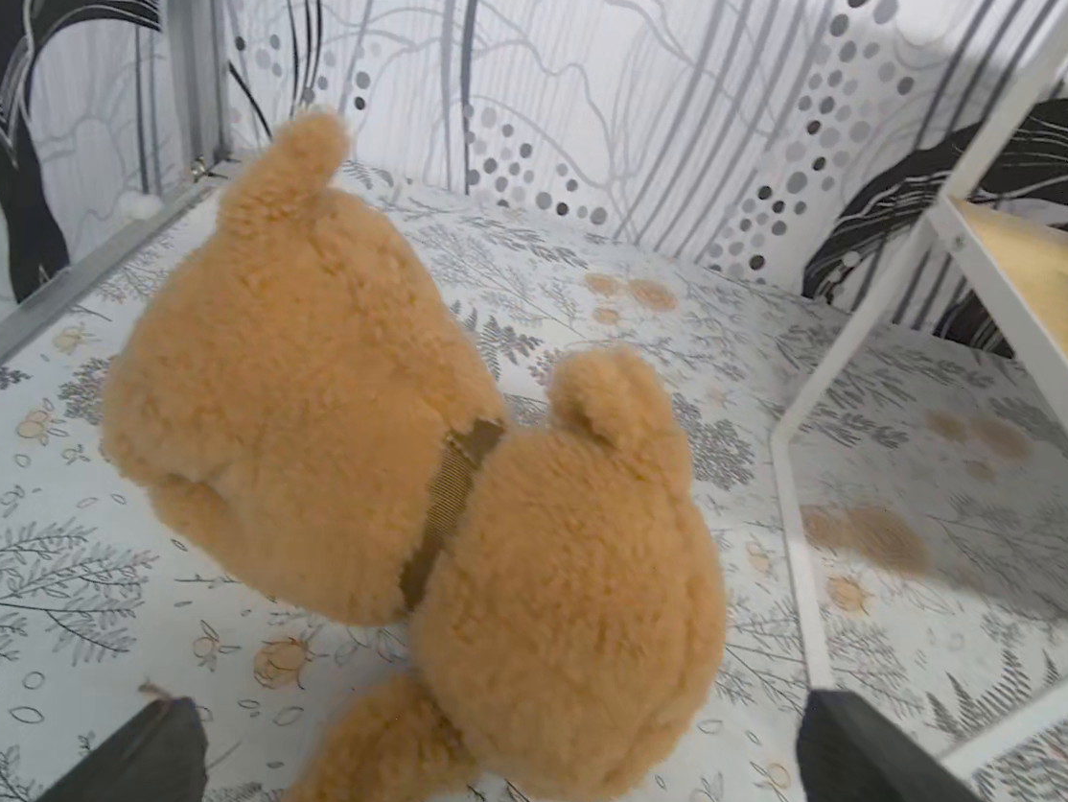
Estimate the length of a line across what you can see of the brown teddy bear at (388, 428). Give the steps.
Real size ~ 21.3 cm
Edge pixels: (265, 153), (555, 800)
Size in pixels = sqrt((555 - 265)**2 + (800 - 153)**2) = 709 px
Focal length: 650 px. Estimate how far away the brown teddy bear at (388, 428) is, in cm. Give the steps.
Depth = focal length * real size / size in pixels = 650 * 21.3 / 709 = 19.5 cm
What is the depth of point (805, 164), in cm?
50.9
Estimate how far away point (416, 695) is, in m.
0.218
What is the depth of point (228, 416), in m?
0.203
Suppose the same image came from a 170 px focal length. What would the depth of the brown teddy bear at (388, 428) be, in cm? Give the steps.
Depth = focal length * real size / size in pixels = 170 * 21.3 / 709 = 5.1 cm
